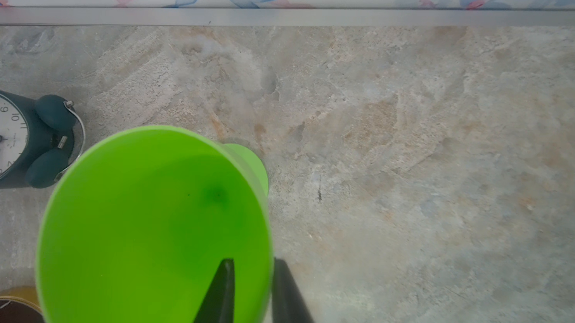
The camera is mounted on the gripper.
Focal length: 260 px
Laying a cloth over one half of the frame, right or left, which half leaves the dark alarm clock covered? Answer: left
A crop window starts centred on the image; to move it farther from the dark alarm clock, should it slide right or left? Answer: right
